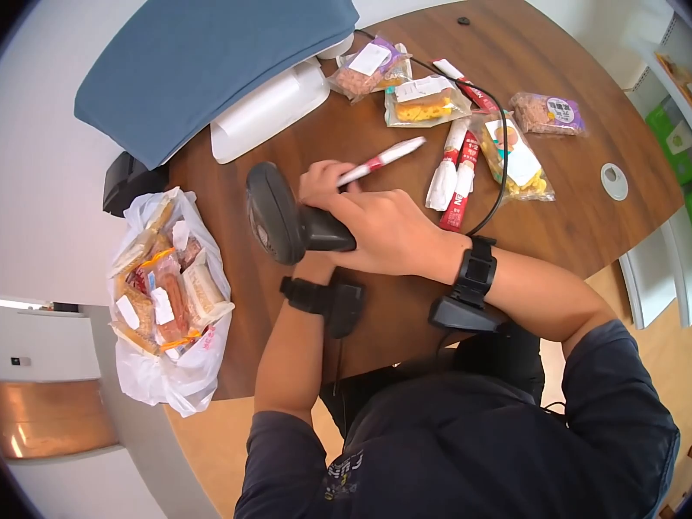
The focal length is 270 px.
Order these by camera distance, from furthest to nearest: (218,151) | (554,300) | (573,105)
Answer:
1. (218,151)
2. (573,105)
3. (554,300)

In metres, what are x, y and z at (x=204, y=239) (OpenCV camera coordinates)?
(-0.245, -0.034, 0.413)

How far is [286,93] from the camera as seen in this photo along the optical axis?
0.399m

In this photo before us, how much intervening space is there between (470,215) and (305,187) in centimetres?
21.5

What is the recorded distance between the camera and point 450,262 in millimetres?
240

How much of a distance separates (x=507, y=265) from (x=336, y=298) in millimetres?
192

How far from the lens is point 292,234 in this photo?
0.220 meters

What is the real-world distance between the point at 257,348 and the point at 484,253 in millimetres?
341

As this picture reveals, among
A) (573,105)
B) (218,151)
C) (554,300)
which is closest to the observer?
(554,300)

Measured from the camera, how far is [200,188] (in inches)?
18.51

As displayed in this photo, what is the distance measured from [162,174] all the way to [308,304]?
485 millimetres

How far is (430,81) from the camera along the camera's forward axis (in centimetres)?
30.3

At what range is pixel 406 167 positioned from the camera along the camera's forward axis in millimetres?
345

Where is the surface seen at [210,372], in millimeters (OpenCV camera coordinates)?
(-218, 180, 361)

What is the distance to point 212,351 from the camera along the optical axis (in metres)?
0.367

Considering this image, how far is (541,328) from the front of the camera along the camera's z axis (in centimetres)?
21.6

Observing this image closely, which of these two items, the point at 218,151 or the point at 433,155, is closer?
the point at 433,155

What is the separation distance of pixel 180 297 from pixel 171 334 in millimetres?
69

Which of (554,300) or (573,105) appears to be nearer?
(554,300)

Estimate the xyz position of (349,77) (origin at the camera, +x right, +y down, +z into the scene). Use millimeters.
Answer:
(3, -266, 325)

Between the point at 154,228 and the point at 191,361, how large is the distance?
25.8cm

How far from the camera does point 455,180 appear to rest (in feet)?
0.994
